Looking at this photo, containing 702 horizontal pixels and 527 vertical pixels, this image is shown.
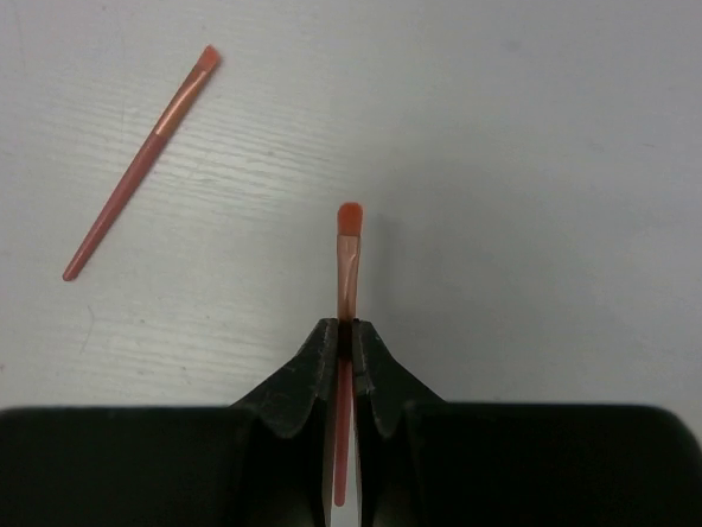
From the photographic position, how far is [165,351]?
18.4cm

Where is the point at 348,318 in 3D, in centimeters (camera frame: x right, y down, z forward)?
(-0.1, 1.7, 14.6)

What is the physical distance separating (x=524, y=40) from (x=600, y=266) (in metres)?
0.095

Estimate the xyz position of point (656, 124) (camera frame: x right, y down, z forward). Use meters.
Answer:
(0.123, -0.056, 0.188)

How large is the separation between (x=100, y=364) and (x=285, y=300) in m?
0.078

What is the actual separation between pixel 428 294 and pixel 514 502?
161 millimetres

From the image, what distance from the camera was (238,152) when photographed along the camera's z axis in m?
0.178

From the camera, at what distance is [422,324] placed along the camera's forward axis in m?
0.190

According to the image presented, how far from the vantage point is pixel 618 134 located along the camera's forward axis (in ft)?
0.614

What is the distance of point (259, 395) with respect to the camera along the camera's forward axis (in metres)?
0.086

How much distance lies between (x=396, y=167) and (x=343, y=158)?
21 millimetres

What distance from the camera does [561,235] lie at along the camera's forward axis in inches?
7.49

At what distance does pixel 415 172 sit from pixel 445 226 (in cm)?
2.4

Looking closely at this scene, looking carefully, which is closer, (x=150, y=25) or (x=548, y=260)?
(x=150, y=25)

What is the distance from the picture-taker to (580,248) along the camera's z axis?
19.1cm

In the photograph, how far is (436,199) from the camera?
185 millimetres

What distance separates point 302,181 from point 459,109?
0.067m

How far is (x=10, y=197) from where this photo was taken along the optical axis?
17.4cm

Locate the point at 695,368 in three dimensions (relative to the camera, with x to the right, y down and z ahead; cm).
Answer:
(14.8, 4.5, 20.1)
